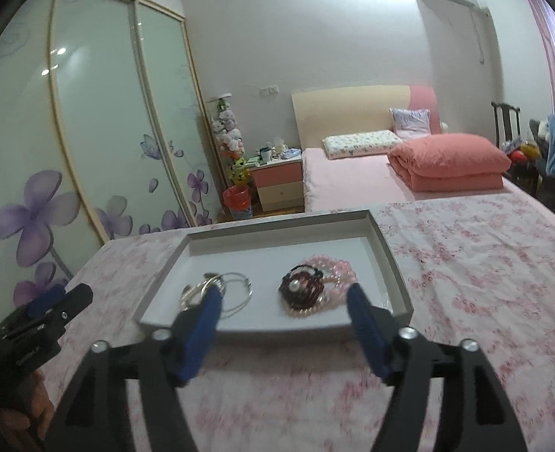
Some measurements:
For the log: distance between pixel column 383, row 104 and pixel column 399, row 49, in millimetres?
683

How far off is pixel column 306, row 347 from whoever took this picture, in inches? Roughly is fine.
8

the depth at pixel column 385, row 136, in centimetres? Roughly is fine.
174

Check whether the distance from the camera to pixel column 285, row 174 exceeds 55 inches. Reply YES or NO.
YES

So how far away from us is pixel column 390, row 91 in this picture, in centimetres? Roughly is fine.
176

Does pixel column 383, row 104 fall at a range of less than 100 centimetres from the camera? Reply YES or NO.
NO

